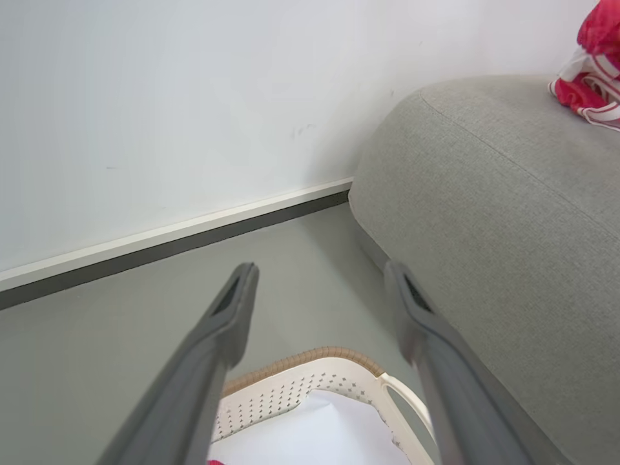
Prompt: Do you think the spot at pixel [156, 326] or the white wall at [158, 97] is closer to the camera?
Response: The white wall at [158, 97], it seems.

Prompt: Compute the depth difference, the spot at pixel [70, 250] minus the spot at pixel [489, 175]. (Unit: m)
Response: Approximately 0.098 m.

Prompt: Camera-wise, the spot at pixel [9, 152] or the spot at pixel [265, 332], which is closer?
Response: The closer one is the spot at pixel [9, 152].

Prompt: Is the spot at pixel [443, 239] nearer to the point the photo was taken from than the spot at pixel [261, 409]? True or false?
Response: False

